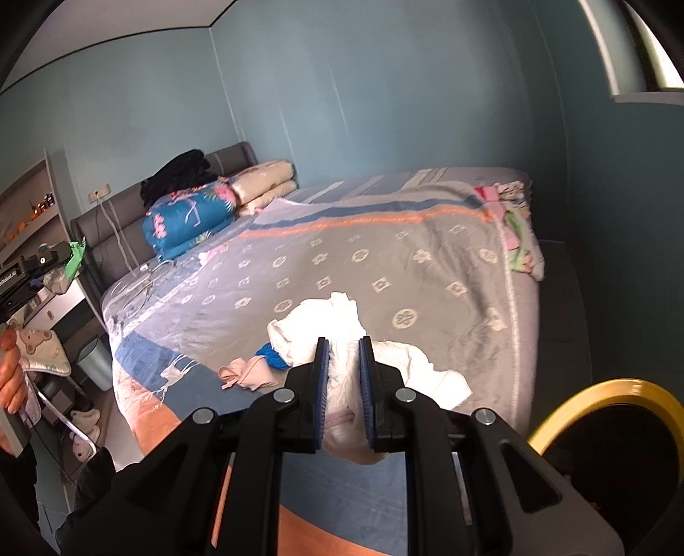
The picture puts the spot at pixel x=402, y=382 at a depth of 8.7 cm.
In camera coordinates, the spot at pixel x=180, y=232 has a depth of 134.7 cm.
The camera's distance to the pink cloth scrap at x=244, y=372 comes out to 36.3 cm.
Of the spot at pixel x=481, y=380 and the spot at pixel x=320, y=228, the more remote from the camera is the spot at pixel x=320, y=228.
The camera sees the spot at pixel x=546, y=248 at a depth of 123.3 cm.
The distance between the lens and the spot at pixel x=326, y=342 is 11.6 cm.
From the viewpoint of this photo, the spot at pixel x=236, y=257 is 92.9 cm away.
